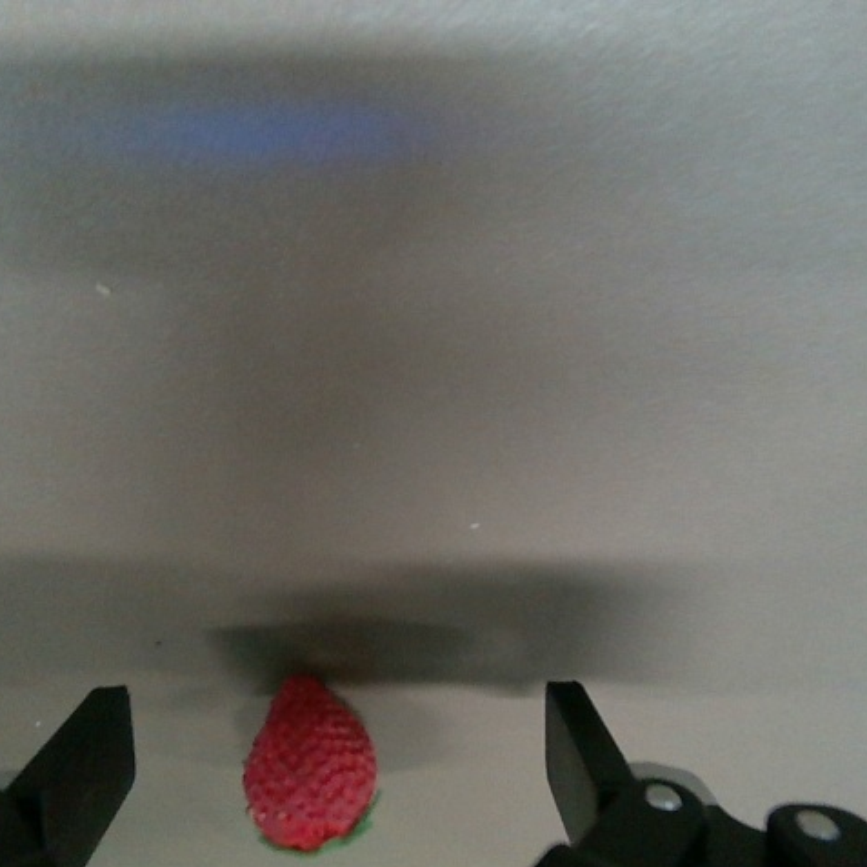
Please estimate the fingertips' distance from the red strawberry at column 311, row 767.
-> 0.017 m
